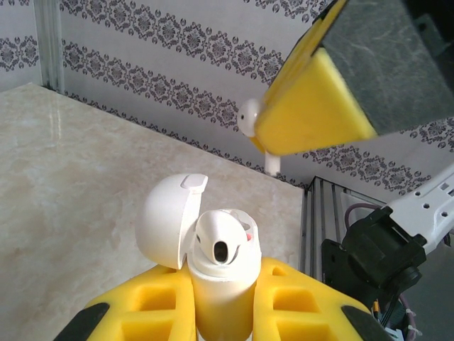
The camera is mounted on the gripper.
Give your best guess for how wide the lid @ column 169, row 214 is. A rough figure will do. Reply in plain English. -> The width of the lid @ column 169, row 214 is 15 millimeters.
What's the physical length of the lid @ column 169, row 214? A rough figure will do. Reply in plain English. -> Physically, the lid @ column 169, row 214 is about 26 millimeters in length.
